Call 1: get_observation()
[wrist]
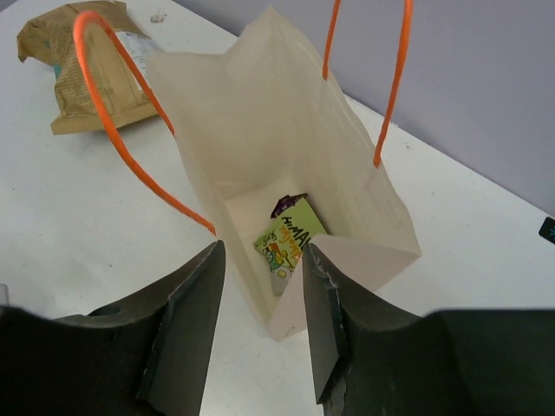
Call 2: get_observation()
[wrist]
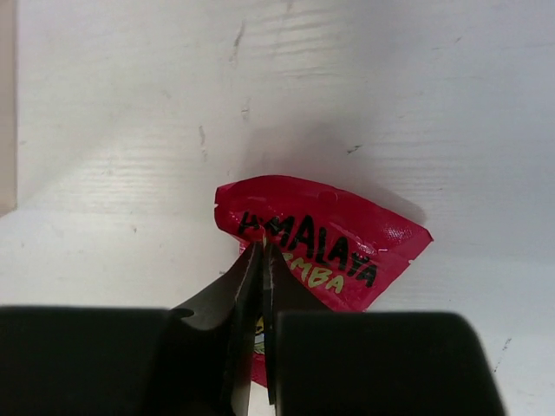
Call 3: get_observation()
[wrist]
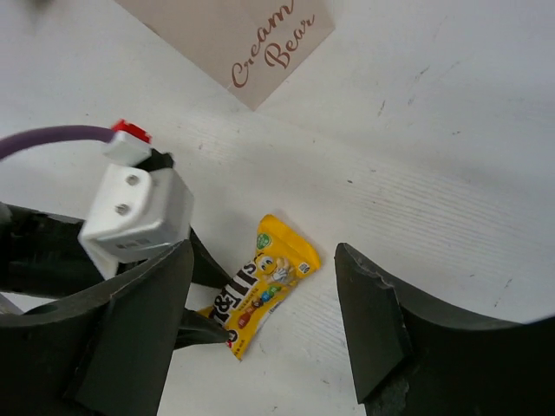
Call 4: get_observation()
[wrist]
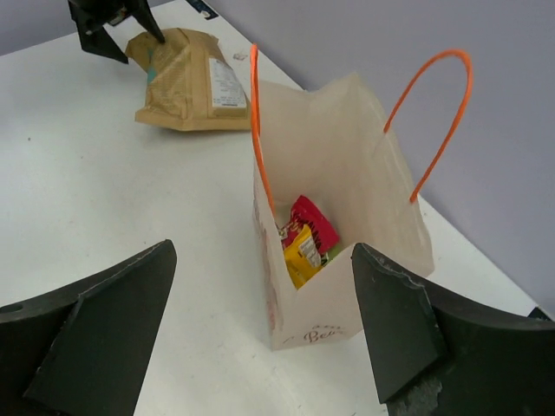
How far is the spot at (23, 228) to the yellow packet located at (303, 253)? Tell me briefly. Roughly 16.8 inches in a straight line.
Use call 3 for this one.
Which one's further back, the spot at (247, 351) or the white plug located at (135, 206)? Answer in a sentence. That's the spot at (247, 351).
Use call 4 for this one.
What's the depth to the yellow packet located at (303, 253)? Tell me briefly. 16.0 inches, roughly.
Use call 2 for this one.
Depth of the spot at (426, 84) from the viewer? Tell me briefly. About 4.7 inches from the camera.
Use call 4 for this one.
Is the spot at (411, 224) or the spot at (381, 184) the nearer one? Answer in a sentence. It looks like the spot at (411, 224) is nearer.
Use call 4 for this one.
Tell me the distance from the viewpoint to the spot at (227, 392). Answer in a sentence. The camera is 16.6 inches from the spot at (227, 392).
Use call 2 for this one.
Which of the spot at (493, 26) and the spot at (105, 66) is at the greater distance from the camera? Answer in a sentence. The more distant is the spot at (105, 66).
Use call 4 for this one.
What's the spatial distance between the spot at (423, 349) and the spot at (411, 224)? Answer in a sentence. My estimate is 7.8 inches.
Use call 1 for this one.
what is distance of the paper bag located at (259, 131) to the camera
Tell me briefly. Roughly 13.9 inches.
